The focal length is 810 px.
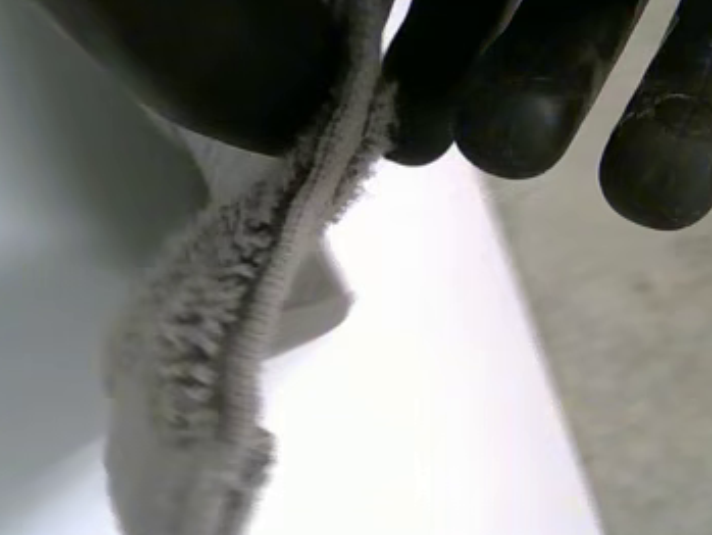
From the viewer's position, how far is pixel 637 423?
690 mm

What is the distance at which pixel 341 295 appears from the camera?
55.3 cm

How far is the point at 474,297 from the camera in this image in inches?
26.40

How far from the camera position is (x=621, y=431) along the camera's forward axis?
69.9cm

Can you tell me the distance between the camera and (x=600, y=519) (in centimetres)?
72.1

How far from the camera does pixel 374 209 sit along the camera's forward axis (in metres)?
0.60

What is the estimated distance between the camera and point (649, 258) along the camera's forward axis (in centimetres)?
66.3

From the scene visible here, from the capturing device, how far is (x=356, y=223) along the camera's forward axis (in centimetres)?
58.6

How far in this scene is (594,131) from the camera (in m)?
0.67
